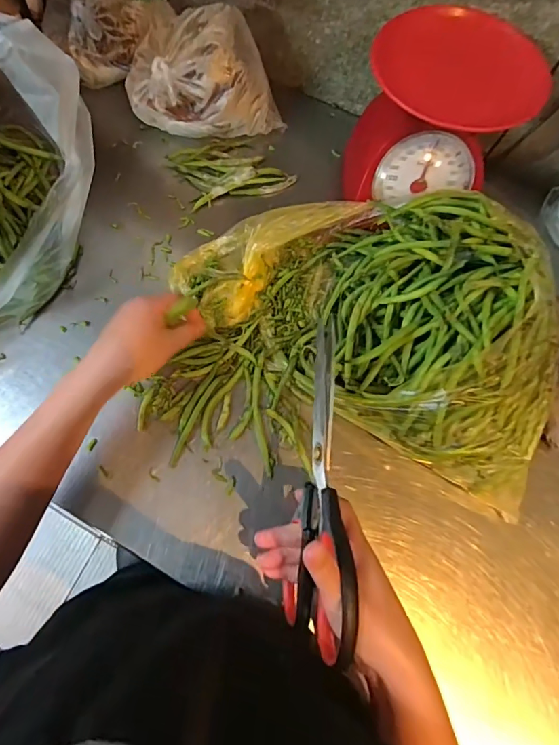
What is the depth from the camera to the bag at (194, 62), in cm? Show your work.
Opposite edges: (124, 81), (269, 81)
Physical size across the line of sight: about 17.5 cm
Size in the image = 269 - 124 = 145 px
Focal length: about 440 px
Distance from the camera = focal length * physical size / size in the image = 440 * 17.5 / 145 = 53.1 cm
